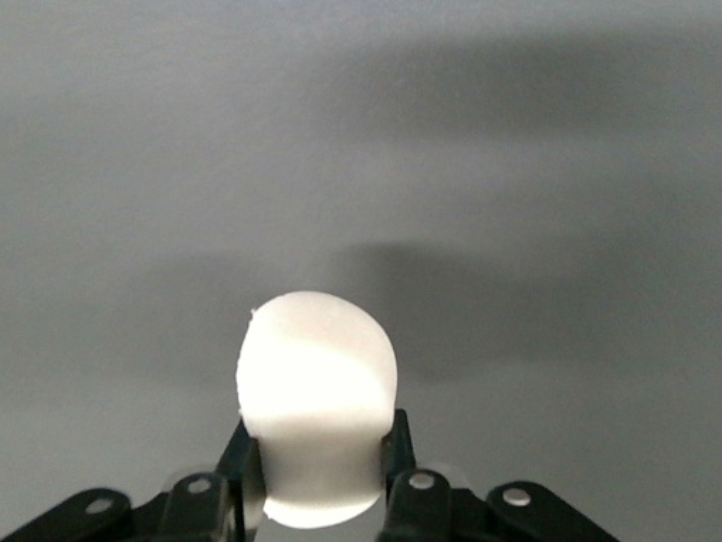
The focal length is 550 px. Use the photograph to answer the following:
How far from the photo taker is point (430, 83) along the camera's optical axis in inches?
7.42

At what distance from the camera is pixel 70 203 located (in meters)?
0.22

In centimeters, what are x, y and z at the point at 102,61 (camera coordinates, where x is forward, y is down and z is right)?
(19.4, -7.5, -9.2)

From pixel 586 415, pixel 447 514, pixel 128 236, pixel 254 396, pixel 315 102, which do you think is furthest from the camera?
pixel 586 415

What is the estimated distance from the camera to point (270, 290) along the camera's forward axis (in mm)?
232

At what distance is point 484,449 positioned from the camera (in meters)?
0.26

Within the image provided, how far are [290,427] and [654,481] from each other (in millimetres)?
212

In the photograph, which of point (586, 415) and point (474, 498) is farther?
point (586, 415)

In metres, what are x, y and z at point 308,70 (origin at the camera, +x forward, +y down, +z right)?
(0.190, -0.070, -0.018)

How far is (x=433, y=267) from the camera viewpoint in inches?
8.70

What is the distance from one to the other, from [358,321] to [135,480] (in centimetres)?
20.6

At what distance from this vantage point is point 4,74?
7.82 inches

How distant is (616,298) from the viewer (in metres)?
0.22

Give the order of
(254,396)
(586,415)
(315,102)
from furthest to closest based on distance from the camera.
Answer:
(586,415)
(315,102)
(254,396)

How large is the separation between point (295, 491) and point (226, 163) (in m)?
0.12

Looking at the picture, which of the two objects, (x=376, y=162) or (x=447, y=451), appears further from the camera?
(x=447, y=451)

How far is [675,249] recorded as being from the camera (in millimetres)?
209

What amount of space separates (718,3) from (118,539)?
0.22m

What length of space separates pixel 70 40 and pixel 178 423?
17.7cm

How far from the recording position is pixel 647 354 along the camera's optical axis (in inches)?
9.14

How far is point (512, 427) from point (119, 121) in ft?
0.70

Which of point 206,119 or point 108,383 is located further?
point 108,383

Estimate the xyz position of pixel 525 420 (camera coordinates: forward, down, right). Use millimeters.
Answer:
(253, 69, 76)
